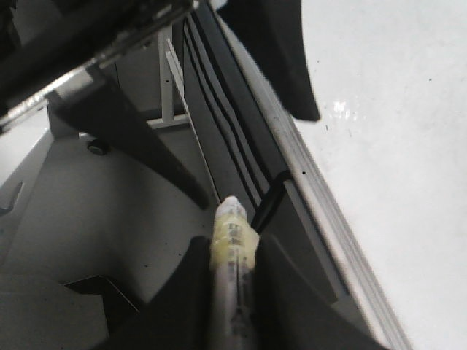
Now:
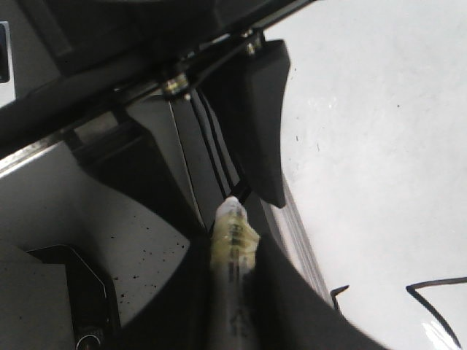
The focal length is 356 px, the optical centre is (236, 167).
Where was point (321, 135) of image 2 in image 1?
[352, 120]
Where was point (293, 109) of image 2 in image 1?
[320, 99]
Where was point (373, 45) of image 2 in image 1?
[396, 25]
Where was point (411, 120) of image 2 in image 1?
[446, 92]
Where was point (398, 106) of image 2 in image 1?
[430, 79]
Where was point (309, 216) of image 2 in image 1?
[348, 204]
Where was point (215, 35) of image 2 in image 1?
moved
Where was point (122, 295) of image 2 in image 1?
hidden
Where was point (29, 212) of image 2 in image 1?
[65, 246]
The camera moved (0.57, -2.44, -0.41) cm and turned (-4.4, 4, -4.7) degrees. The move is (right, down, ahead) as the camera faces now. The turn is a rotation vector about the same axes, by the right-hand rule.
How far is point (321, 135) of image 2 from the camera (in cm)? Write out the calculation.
Same point in image 1: (352, 120)
Lens distortion: small
Without the rotation = (352, 120) rotated by (4.4, -4, 4.7) degrees = (331, 102)
Disparity in y = 102 - 135 = -33 px
Pixels from centre = 102 - 167 = -65 px
Depth = (focal length · move down - pixels from centre · move ahead) / disparity = (356 · (-2.44) - (-65) · (-0.41)) / (-33) = (-868.64 - 26.65) / (-33) = -895.29 / (-33) = 27.1 cm
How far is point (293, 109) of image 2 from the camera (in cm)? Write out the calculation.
Same point in image 1: (320, 99)
Lens distortion: small
Without the rotation = (320, 99) rotated by (4.4, -4, 4.7) degrees = (302, 78)
Disparity in y = 78 - 109 = -31 px
Pixels from centre = 78 - 167 = -89 px
Depth = (focal length · move down - pixels from centre · move ahead) / disparity = (356 · (-2.44) - (-89) · (-0.41)) / (-31) = (-868.64 - 36.49) / (-31) = -905.13 / (-31) = 29.2 cm
